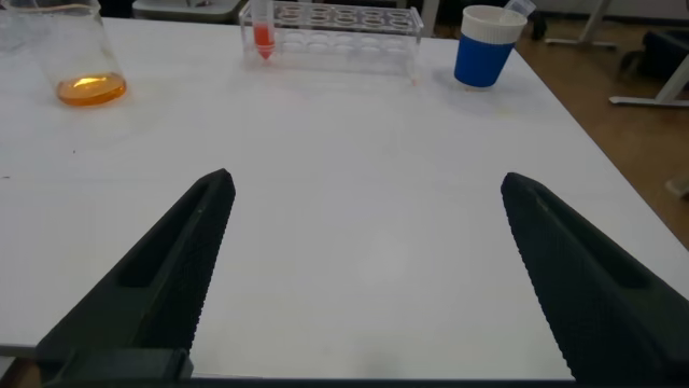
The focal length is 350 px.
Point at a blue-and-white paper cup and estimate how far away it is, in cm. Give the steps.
Pixel: (493, 25)
Edges: (458, 43), (510, 51)
Size in the image = √((510 − 458)² + (51 − 43)²) = 53 px
True size ≈ 6.6 cm
Depth = focal length × true size / size in the image = 350 × 6.6 / 53 = 43.6 cm
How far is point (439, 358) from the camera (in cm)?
22.5
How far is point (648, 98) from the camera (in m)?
2.113
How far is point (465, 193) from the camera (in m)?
0.336
